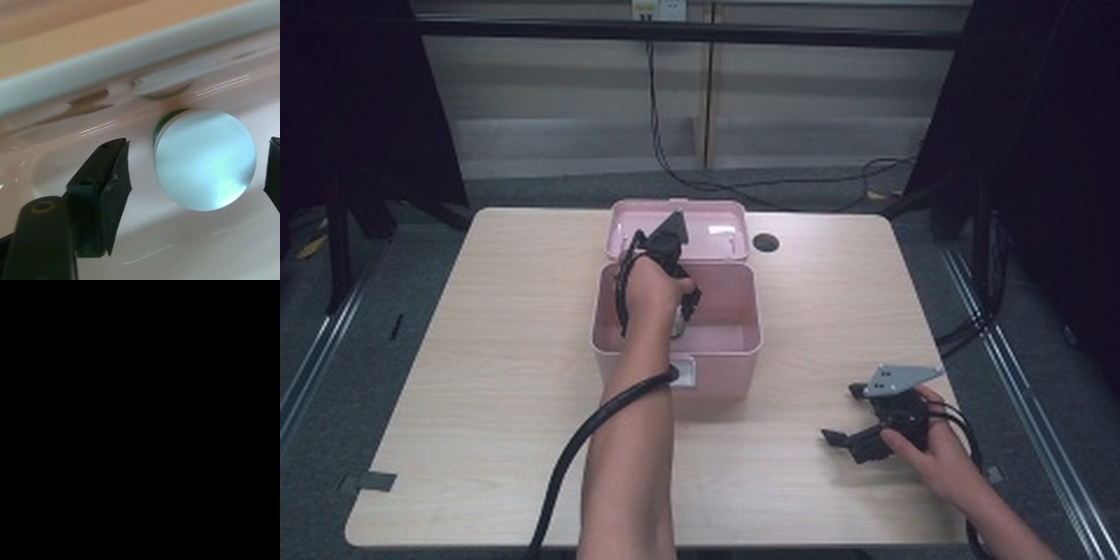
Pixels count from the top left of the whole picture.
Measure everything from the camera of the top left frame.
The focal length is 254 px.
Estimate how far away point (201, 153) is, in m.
0.097
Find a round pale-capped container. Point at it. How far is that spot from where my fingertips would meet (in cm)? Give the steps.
Where the fingertips would meet: at (195, 157), depth ≈ 11.4 cm
Round pale-capped container: at (203, 159), depth ≈ 9.8 cm
Ahead = object depth − fingertip depth = 9.8 − 11.4 = -1.6 cm
Right of the fingertips ≈ 0.2 cm
Down from the fingertips ≈ 0.0 cm
Straight-line distance = √(ahead² + right² + down²) = √((-1.6)² + 0.2² + 0.0²) = 1.6 cm
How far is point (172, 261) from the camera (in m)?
0.160
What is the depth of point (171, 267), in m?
0.161
